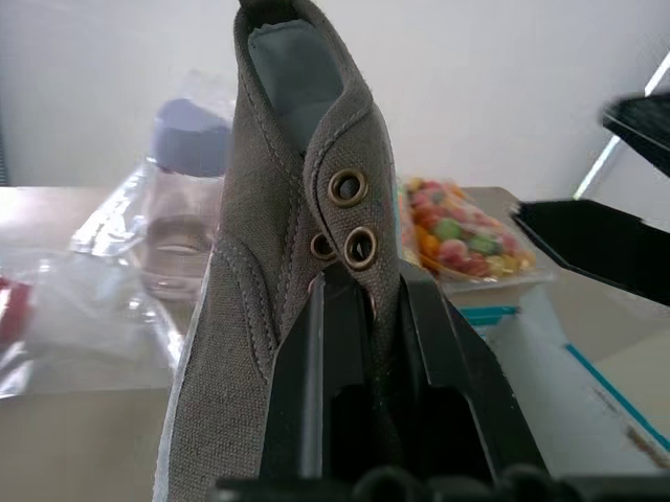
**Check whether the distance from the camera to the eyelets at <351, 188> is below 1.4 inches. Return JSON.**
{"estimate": false}

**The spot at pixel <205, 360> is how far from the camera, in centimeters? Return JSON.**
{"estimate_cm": 9.7}

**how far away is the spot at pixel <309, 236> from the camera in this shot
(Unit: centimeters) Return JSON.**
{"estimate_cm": 9.8}

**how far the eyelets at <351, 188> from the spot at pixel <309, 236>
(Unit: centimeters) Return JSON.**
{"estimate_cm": 2.0}

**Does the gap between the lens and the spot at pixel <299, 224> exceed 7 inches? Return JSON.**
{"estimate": false}

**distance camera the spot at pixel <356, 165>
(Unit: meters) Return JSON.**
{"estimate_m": 0.081}

